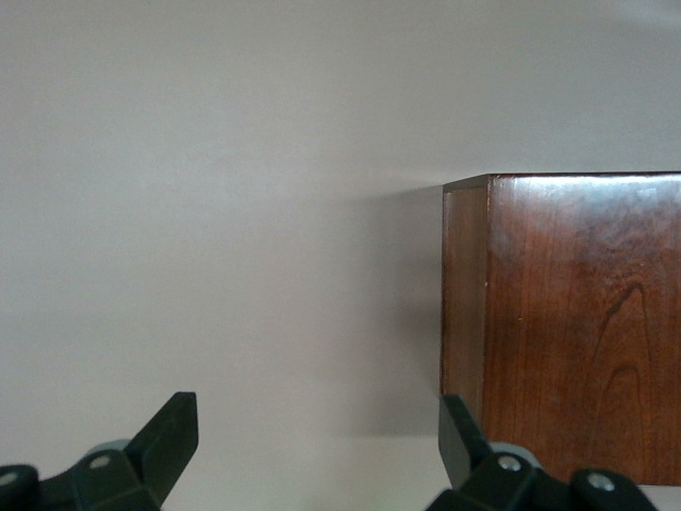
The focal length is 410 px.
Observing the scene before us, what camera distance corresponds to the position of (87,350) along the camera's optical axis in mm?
670

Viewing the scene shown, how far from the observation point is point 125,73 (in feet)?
2.022

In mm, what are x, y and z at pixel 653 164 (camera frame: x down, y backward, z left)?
(-144, -615, -466)

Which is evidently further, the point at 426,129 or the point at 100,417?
the point at 100,417

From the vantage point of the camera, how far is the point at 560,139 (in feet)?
2.013

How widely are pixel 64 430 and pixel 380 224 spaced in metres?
0.630

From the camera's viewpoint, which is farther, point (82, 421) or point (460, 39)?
point (82, 421)

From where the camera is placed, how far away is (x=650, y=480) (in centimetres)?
45.3

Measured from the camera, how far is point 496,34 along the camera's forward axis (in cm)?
59.8

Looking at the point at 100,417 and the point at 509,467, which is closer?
the point at 509,467

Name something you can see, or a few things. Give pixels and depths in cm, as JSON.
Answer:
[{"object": "box", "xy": [564, 319], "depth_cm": 43.2}]

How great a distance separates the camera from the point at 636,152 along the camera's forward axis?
0.613 m

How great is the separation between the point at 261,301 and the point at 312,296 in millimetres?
82

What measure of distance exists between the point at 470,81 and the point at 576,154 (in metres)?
0.194

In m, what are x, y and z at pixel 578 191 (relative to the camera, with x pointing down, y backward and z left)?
(-0.070, -0.416, -0.238)

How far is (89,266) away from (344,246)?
0.407 metres

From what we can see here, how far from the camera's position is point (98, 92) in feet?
2.034

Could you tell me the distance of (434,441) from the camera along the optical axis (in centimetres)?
67.6
